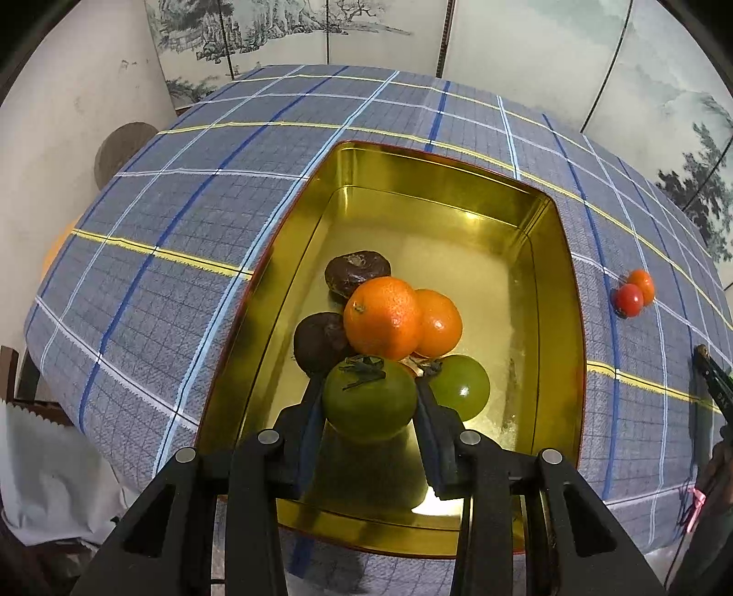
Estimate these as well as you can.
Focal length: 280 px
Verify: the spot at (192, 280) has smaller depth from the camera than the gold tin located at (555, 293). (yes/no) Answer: no
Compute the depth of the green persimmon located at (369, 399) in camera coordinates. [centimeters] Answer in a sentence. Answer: The green persimmon located at (369, 399) lies at roughly 9.6 centimeters from the camera.
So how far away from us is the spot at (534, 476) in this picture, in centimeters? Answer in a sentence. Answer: From where the picture was taken, the spot at (534, 476) is about 6.1 centimeters away.
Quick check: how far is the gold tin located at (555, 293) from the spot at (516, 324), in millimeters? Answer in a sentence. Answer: Taking depth into account, the gold tin located at (555, 293) and the spot at (516, 324) are 36 millimeters apart.
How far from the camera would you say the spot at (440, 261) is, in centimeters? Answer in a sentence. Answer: The spot at (440, 261) appears at a camera distance of 19.7 centimeters.
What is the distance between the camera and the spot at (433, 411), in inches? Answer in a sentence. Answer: From the lens, the spot at (433, 411) is about 3.6 inches away.
